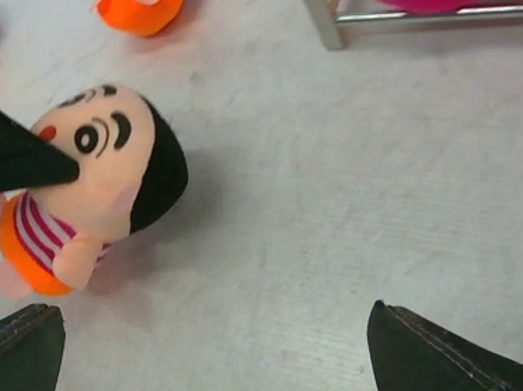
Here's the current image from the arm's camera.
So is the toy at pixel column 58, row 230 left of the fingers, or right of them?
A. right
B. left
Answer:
B.
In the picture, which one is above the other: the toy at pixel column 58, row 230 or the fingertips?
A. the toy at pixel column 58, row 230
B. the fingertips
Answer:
A.
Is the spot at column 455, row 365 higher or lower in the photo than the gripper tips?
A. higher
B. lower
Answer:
B.
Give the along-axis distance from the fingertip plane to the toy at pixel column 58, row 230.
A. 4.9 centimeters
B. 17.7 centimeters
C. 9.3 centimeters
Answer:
B.
